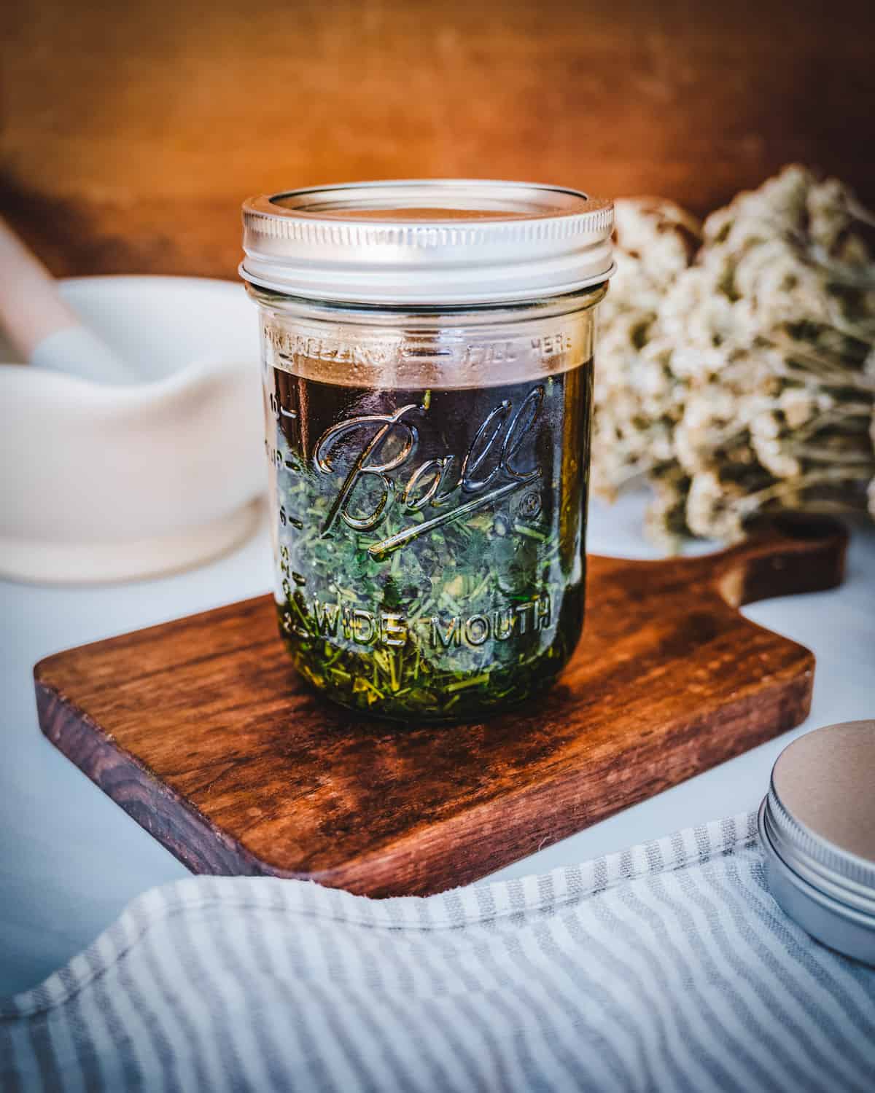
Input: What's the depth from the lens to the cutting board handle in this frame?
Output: Roughly 0.518 meters.
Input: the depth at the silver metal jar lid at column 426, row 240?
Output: Roughly 0.358 meters.
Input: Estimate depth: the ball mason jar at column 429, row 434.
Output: Roughly 0.378 meters.
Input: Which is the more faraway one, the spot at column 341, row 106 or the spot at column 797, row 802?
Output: The spot at column 341, row 106.
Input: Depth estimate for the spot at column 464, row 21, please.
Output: Roughly 0.643 meters.
